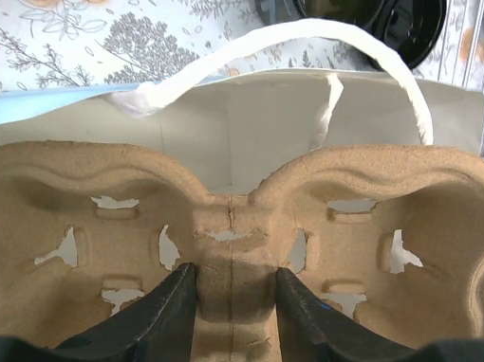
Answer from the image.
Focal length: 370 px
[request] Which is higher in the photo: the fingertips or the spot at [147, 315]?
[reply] the fingertips
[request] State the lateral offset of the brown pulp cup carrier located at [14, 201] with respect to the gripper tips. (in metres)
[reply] 0.082 metres left
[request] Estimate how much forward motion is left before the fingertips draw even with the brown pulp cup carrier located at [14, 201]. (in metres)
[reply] ~0.015 metres
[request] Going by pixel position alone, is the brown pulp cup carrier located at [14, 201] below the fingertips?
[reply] no
